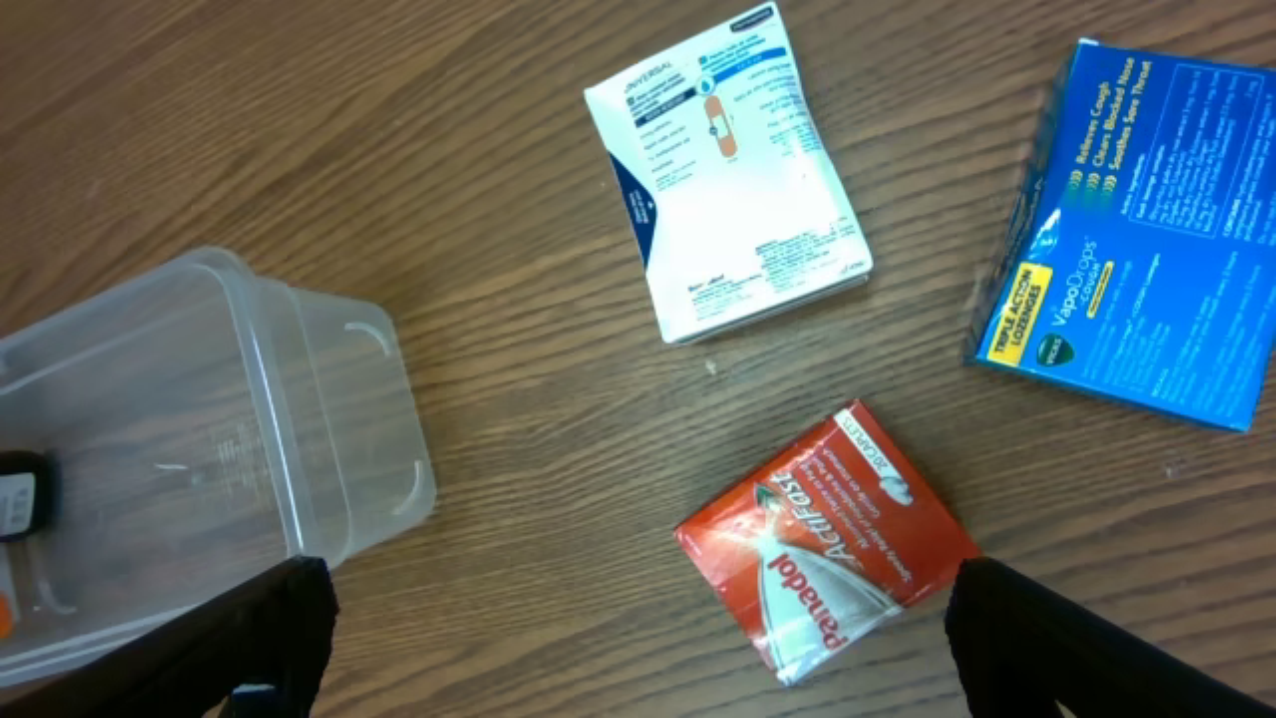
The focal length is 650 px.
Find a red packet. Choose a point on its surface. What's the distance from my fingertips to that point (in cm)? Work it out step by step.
Where the fingertips would meet: pixel (630, 593), depth ≈ 9.5 cm
Red packet: pixel (826, 541), depth ≈ 23.3 cm
Ahead = object depth - fingertip depth = 23.3 - 9.5 = 13.8 cm
Right of the fingertips ≈ 7.0 cm
Down from the fingertips ≈ 3.2 cm
Distance = √(ahead² + right² + down²) = √(13.8² + 7.0² + 3.2²) = 15.8 cm
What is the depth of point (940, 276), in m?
0.253
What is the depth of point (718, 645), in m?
0.275
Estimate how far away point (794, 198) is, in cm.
23.1
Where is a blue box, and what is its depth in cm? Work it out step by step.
Pixel: (1127, 302)
Edges: (1106, 395), (1196, 60)
Apparent size = √((1196 - 1106)² + (395 - 60)²) = 347 px
Actual size ≈ 11.2 cm
Distance from the camera = focal length × actual size / apparent size = 650 × 11.2 / 347 = 21.0 cm
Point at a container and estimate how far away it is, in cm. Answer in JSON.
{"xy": [210, 395], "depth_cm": 35.8}
